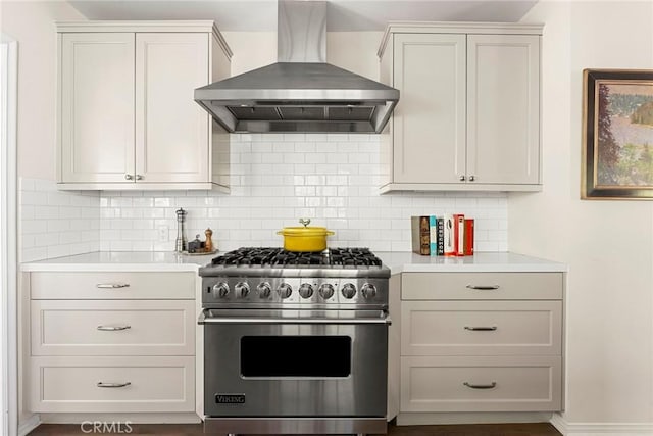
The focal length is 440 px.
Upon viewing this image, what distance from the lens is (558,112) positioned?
2445 millimetres

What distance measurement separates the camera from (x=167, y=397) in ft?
7.75

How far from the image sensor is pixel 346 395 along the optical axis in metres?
2.23

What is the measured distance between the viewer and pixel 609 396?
2352 millimetres

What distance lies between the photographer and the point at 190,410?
237cm

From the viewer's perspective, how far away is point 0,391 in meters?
2.25

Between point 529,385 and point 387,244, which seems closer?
point 529,385

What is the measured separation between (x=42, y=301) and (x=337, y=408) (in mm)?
1633

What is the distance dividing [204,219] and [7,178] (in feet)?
3.72

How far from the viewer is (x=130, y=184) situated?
265 cm

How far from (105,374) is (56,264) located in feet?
2.07

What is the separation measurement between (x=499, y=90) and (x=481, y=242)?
3.38ft

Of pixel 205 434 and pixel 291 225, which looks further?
pixel 291 225

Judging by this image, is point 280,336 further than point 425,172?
No

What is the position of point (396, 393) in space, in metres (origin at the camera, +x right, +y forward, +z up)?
(0.37, 2.36, -0.94)

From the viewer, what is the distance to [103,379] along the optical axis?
235 centimetres

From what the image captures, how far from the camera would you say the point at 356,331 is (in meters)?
2.21

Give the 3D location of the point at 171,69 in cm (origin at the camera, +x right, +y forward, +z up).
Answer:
(-92, 263, 88)

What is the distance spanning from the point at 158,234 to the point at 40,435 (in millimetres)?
1301

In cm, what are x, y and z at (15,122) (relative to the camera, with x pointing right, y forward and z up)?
(-159, 226, 49)

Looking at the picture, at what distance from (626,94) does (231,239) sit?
8.11 feet
